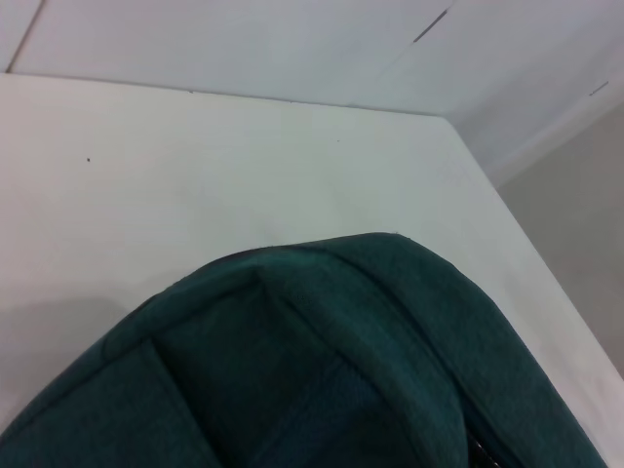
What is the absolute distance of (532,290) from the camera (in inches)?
29.83

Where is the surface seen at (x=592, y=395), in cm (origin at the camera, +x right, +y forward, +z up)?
(33.7, 70.6, -18.7)

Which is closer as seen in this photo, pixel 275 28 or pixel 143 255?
pixel 143 255

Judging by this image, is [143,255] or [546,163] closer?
[143,255]

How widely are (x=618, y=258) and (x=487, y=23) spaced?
1124 mm

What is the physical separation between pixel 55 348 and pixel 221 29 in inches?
10.21

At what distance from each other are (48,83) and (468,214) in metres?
0.520

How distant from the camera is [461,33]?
0.652 m

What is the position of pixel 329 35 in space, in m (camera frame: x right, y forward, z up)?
(0.020, 0.522, 0.177)

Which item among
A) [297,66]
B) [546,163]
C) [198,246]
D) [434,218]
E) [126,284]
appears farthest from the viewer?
[546,163]

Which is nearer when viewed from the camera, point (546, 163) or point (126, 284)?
point (126, 284)

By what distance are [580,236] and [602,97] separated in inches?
17.56

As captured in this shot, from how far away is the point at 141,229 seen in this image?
0.388 m

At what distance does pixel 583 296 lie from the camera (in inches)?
64.04

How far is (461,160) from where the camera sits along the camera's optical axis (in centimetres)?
83.0

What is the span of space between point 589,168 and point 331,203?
4.055ft

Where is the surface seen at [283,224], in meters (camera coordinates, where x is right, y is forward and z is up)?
(-0.019, 0.491, 0.010)

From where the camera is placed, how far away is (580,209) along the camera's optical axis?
62.55 inches

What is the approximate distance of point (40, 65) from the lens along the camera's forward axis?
15.28 inches

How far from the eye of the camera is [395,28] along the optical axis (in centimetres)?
56.8

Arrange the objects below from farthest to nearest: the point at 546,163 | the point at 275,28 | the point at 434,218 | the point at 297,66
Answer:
the point at 546,163
the point at 434,218
the point at 297,66
the point at 275,28

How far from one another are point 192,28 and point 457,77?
43.8 cm

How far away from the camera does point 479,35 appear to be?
677mm
